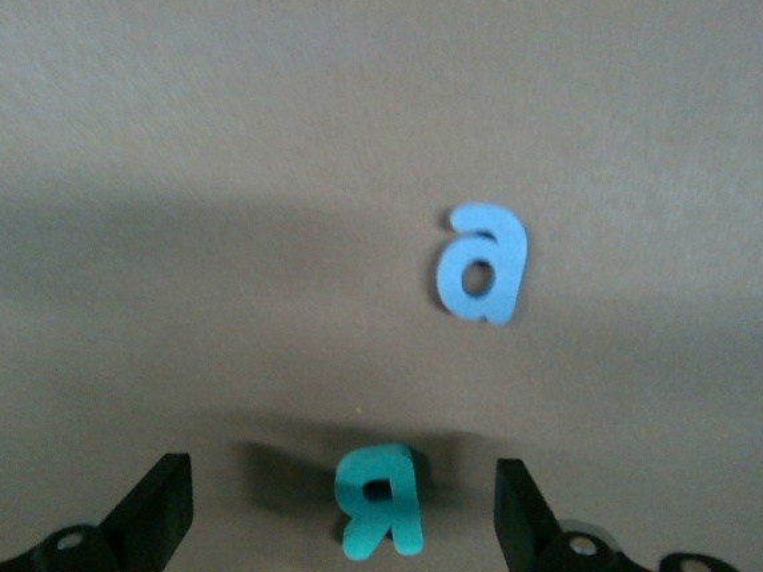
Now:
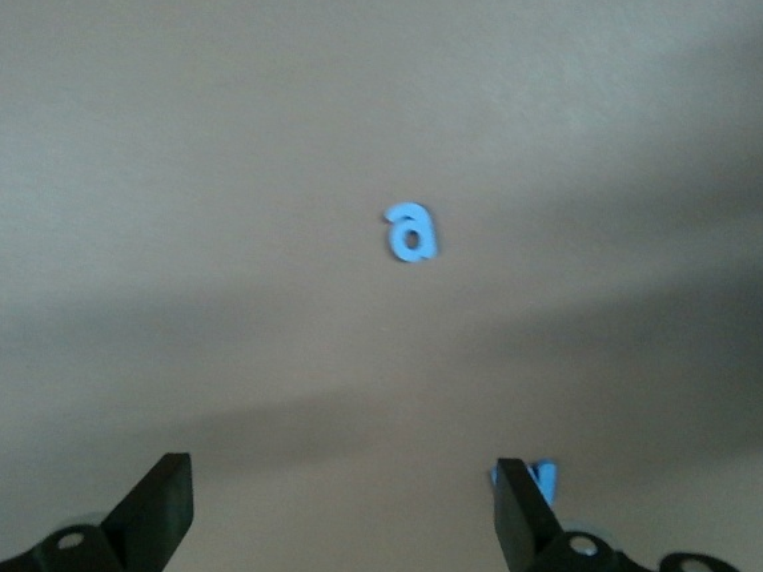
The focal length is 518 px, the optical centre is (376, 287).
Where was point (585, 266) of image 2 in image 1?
[756, 452]
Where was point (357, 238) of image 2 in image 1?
[380, 235]
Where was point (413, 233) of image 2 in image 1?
[484, 266]
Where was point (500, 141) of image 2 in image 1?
[710, 169]
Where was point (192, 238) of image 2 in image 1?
[88, 111]
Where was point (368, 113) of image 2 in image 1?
[496, 16]
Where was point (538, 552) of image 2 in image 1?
on the gripper
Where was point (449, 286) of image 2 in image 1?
[505, 387]
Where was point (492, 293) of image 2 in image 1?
[573, 429]
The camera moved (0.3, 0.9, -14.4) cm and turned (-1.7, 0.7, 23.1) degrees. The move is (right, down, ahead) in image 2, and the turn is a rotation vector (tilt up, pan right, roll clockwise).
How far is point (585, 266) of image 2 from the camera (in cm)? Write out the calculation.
Match in image 1: (756, 452)
Lens distortion: small
Corrected for the turn = (756, 452) rotated by (1.7, -0.7, -23.1) degrees = (775, 276)
Shift in x = 775 - 585 = 190 px
Pixels from centre = 775 - 376 = 399 px
Depth = (focal length * move right - pixels from centre * move ahead) / shift = (518 * 0.3 - 399 * (-14.4)) / 190 = (155.4 - (-5745.6)) / 190 = 5901 / 190 = 31.1 cm
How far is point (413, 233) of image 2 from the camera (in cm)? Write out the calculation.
Match in image 1: (484, 266)
Lens distortion: small
Corrected for the turn = (484, 266) rotated by (1.7, -0.7, -23.1) degrees = (458, 212)
Shift in x = 458 - 413 = 45 px
Pixels from centre = 458 - 376 = 82 px
Depth = (focal length * move right - pixels from centre * move ahead) / shift = (518 * 0.3 - 82 * (-14.4)) / 45 = (155.4 - (-1180.8)) / 45 = 1336.2 / 45 = 29.7 cm
